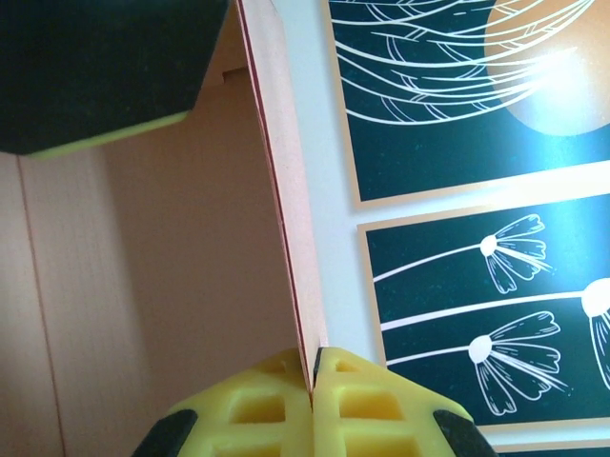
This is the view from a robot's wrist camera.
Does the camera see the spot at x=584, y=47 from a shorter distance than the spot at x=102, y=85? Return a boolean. false
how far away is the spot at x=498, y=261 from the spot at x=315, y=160 around 0.295 meters
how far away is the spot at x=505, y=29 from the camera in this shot around 0.498 meters
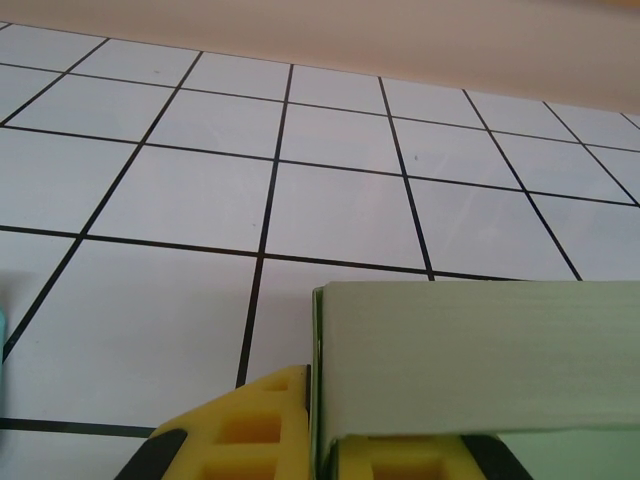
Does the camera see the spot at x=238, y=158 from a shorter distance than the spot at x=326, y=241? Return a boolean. false
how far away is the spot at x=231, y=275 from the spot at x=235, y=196 around 0.069 meters
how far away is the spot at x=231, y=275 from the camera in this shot around 0.212 meters
